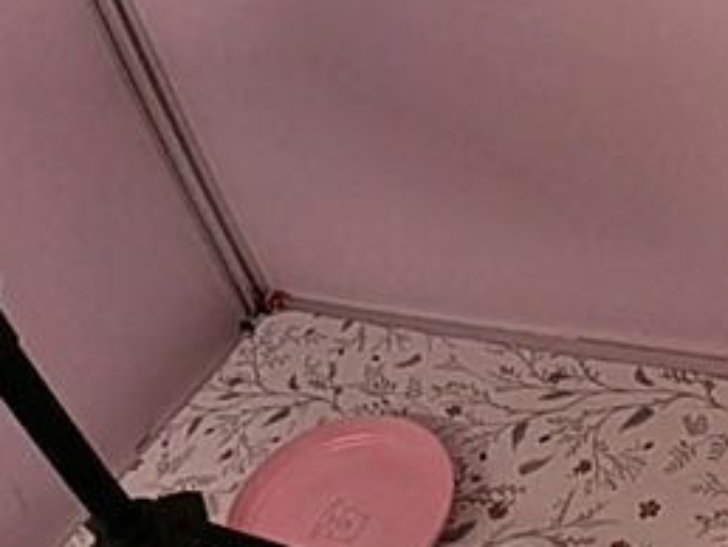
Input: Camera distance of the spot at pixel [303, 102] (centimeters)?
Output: about 86.6 centimeters
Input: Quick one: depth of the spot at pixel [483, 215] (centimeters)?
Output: about 82.3 centimeters
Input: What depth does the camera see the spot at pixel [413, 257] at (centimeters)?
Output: about 91.4 centimeters
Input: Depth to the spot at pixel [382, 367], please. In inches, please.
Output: about 35.7 inches
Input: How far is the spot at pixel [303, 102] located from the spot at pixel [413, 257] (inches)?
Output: about 7.1 inches
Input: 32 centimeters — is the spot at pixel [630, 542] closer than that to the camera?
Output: no
